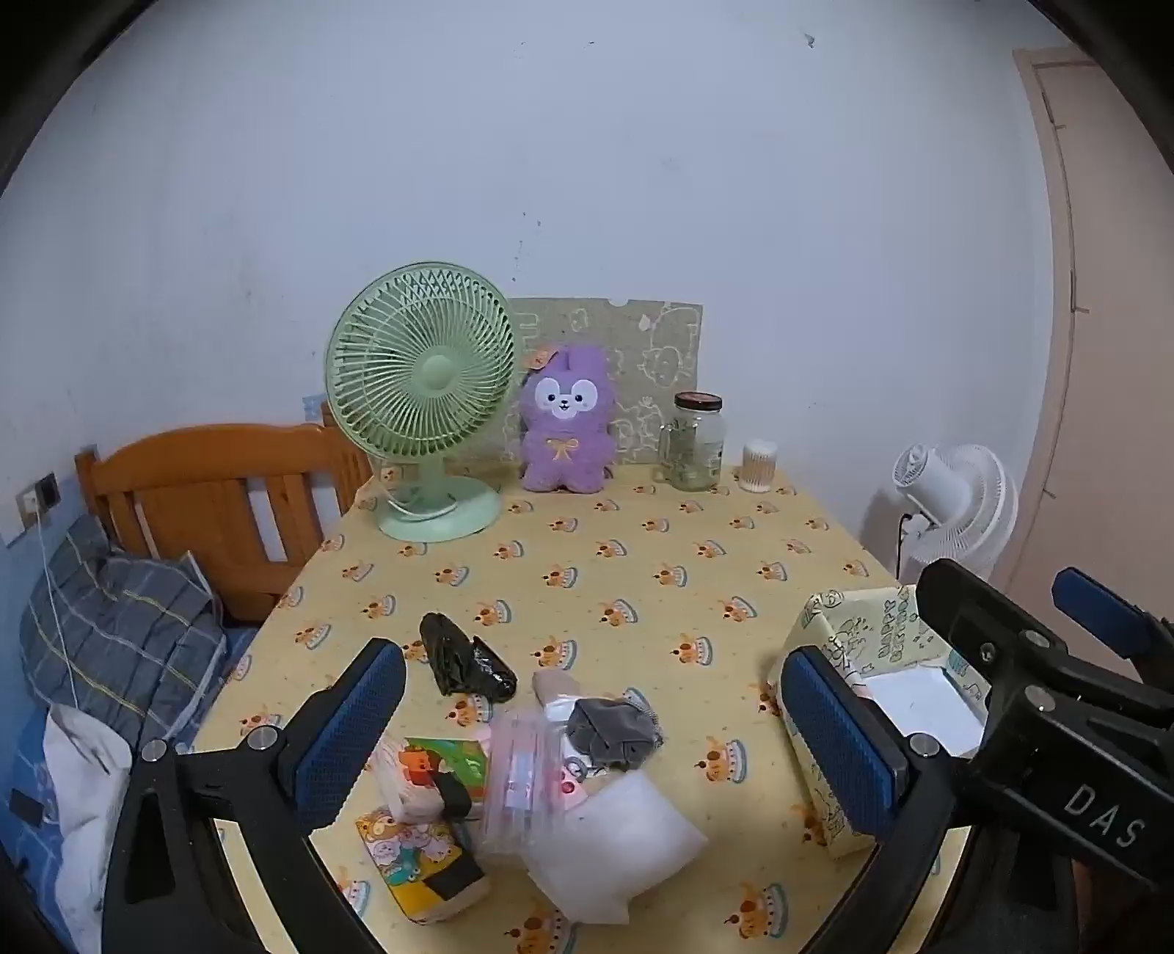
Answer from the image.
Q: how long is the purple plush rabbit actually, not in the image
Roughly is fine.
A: That's around 0.23 meters.
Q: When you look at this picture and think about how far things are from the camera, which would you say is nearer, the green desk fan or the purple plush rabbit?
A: The closer one is the green desk fan.
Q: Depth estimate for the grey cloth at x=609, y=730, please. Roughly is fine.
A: Around 0.26 meters.
